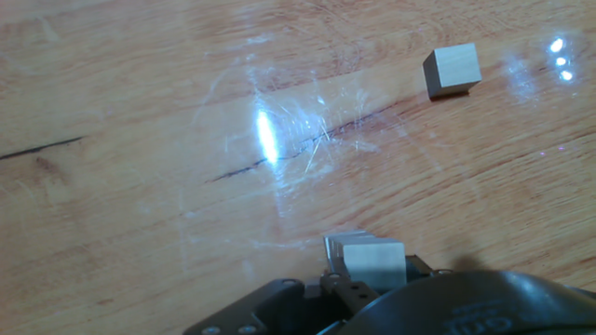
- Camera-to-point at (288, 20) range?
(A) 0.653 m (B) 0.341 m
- (B)
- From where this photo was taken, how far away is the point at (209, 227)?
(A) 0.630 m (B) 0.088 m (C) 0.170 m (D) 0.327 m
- (D)
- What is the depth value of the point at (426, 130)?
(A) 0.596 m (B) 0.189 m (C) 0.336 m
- (C)
